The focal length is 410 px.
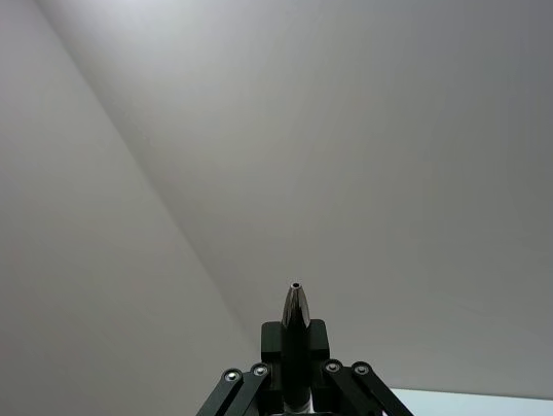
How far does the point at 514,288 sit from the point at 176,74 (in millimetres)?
595

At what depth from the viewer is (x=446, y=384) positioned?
61.8 centimetres

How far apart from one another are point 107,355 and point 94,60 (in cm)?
61.3

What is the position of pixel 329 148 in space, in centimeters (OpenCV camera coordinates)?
(7.2, -8.0, 55.0)

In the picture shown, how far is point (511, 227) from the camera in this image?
429 mm

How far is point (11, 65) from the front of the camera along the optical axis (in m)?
0.762

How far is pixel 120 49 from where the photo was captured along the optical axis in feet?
2.541

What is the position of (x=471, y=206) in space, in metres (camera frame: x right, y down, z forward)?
(0.219, -0.002, 0.450)

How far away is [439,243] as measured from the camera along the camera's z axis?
50.4 cm

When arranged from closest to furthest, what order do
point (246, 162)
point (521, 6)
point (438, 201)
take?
point (521, 6) → point (438, 201) → point (246, 162)

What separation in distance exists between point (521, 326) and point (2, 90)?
0.913m

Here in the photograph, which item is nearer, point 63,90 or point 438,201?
point 438,201

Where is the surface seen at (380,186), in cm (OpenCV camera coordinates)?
(13.6, -2.7, 52.5)

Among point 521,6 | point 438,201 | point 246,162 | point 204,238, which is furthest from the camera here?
point 204,238

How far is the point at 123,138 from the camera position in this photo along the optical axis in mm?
864

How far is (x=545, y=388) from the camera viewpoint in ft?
1.635

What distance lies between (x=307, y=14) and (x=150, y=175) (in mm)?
553

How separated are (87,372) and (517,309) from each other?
2.298 feet

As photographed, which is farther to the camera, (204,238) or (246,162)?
(204,238)

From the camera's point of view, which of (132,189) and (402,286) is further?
(132,189)

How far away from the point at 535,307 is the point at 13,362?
0.777 metres

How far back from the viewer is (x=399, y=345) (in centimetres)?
64.8

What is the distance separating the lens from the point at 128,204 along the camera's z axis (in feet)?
2.753
